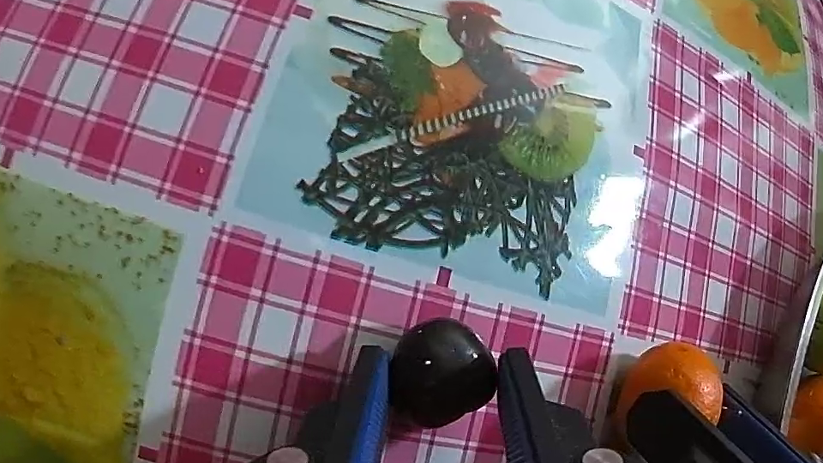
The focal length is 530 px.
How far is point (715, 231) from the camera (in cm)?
18.2
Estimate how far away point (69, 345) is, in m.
0.103
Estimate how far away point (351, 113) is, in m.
0.137
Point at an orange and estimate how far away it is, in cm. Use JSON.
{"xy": [679, 367], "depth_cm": 13.3}
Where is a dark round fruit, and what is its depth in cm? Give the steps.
Location: (441, 363)
Edges: (414, 327), (461, 417)
Apparent span = √((461 - 414)² + (417 - 327)²) = 102 px
Physical span ≈ 2.5 cm
Depth = focal length × physical span / apparent span = 530 × 2.5 / 102 = 13.0 cm
